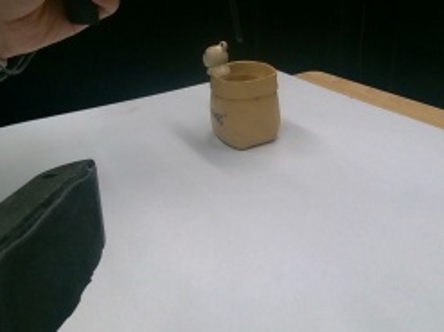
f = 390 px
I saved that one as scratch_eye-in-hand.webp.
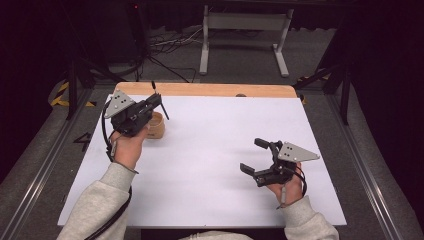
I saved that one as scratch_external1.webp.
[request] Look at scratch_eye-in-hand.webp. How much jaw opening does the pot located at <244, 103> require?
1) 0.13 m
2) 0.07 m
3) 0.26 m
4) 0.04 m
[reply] 2)
